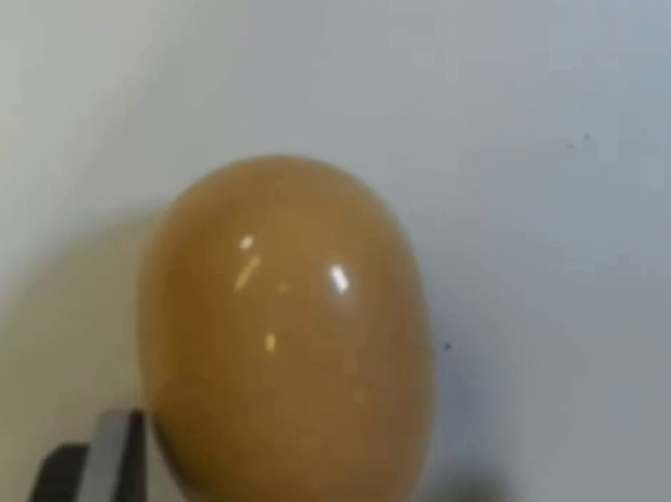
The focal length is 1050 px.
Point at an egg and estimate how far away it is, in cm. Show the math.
Pixel: (282, 299)
Edge pixels: (141, 381), (431, 347)
Span in the image = √((431 − 141)² + (381 − 347)²) = 292 px
Physical span ≈ 4.3 cm
Distance = focal length × physical span ÷ span in the image = 1050 × 4.3 ÷ 292 = 15.5 cm
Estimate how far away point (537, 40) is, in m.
0.178
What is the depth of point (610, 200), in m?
0.182
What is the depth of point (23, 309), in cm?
17.9
